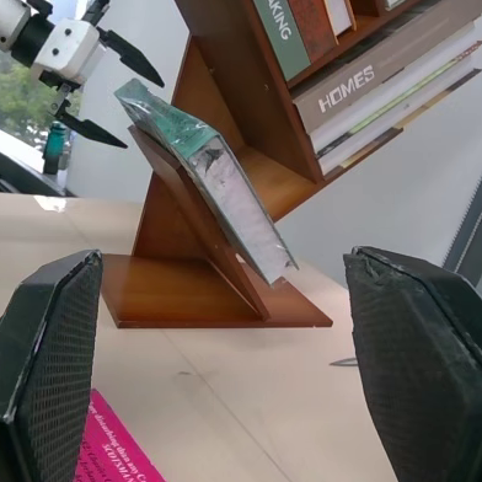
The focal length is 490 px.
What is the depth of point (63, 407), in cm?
7.5
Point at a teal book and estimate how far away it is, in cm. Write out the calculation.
Pixel: (201, 149)
Opposite edges: (197, 186), (233, 157)
Size in pixels = √((233 - 197)² + (186 - 157)²) = 46 px
Real size ≈ 3.6 cm
Distance from the camera = focal length × real size / size in pixels = 490 × 3.6 / 46 = 38.3 cm
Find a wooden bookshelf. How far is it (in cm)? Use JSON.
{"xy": [203, 280], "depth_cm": 56.8}
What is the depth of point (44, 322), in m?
0.071
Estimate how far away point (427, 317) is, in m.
0.070
